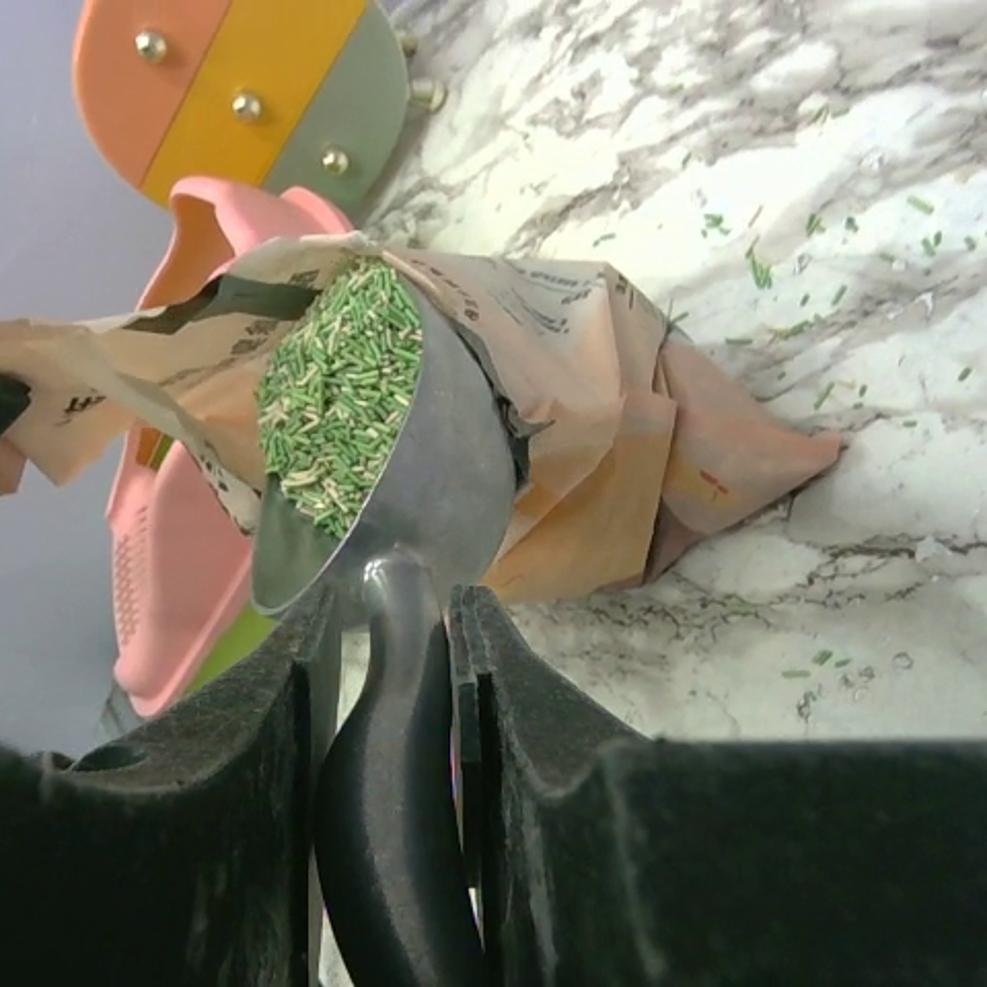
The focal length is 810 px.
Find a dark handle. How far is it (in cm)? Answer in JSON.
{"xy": [393, 879], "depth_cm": 9.1}
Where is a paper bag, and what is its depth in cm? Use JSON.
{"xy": [652, 453], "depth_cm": 29.4}
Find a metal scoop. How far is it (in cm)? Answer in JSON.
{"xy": [424, 535], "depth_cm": 16.5}
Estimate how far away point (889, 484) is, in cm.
27.6
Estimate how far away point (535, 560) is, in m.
0.302
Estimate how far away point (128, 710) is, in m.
0.837
